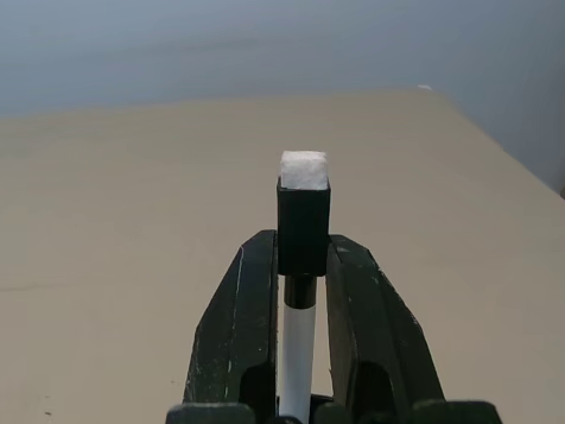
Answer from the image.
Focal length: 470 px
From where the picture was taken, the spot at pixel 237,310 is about 3.7 inches away.
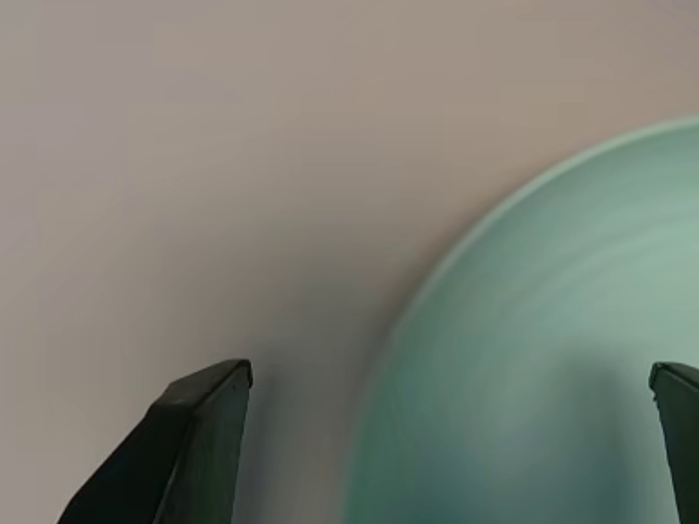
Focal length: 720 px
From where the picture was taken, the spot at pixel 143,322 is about 6.6 inches away.
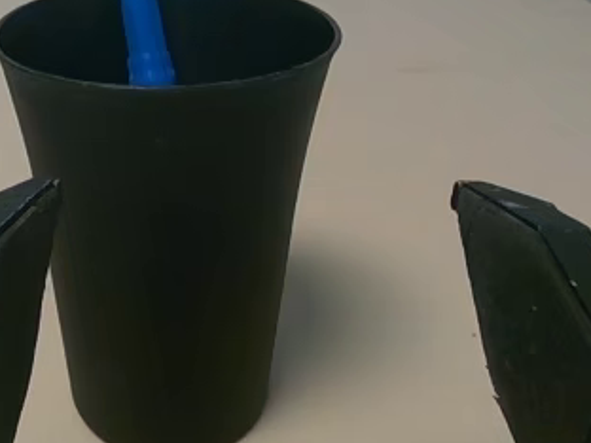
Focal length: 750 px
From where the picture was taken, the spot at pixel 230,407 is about 8.3 inches away.
